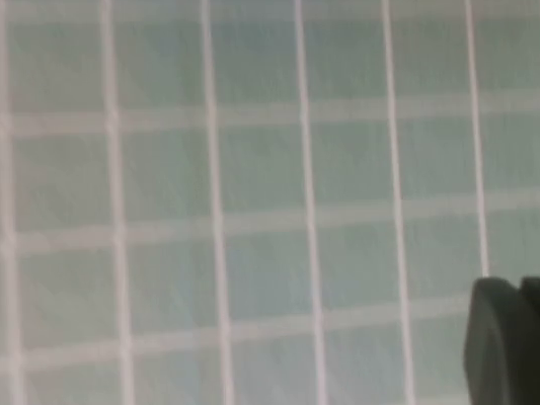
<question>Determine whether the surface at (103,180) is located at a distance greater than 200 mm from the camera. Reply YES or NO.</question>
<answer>YES</answer>
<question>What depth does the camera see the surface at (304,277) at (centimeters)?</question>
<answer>It's roughly 26.2 cm from the lens.</answer>
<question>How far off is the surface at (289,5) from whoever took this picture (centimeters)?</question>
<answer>It's roughly 26.5 cm from the lens.</answer>
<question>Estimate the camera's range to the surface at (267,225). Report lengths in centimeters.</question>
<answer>The camera is 25.9 cm from the surface at (267,225).</answer>
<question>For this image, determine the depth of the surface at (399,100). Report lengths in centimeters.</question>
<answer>Maybe 27.4 cm.</answer>
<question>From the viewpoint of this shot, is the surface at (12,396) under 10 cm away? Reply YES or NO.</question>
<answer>NO</answer>
